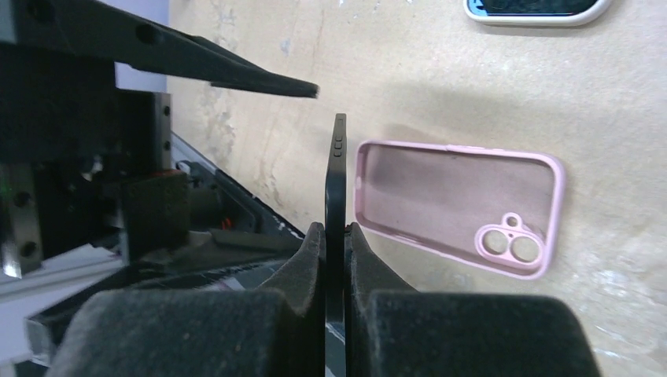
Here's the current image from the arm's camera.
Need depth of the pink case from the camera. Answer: Roughly 233mm from the viewpoint.
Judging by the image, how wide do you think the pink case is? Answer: The pink case: about 79mm.
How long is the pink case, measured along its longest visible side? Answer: Looks like 156mm.
